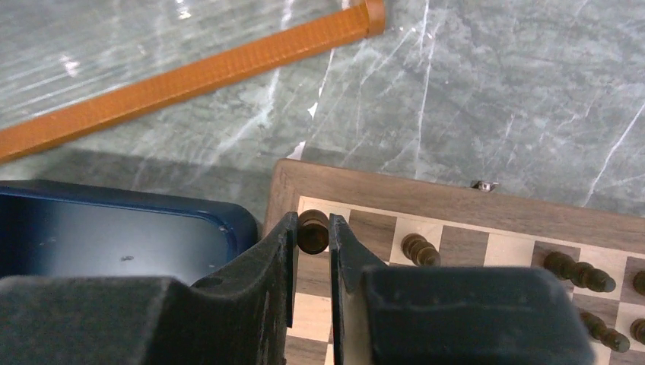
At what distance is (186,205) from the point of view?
203mm

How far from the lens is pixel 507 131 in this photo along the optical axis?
0.239 metres

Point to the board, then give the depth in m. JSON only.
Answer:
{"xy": [425, 198], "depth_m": 0.215}

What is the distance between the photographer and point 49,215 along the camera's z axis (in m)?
0.242

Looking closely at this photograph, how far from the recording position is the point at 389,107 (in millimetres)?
239

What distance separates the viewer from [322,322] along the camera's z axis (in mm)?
217

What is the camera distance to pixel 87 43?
9.45 inches

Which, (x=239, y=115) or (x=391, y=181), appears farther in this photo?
(x=239, y=115)

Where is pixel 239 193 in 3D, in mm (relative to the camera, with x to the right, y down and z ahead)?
(-65, 9, 242)

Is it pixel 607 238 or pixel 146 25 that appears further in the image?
pixel 146 25

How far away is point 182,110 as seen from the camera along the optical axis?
0.792 ft

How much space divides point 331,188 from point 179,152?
11.7cm

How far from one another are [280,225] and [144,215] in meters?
0.159

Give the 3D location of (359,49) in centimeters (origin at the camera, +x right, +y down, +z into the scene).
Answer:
(2.2, -9.5, 23.9)

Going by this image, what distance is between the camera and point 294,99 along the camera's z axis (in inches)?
9.45

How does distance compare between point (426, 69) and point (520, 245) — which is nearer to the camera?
point (520, 245)

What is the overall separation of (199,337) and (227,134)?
0.684 ft

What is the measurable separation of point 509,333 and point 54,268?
1.020ft
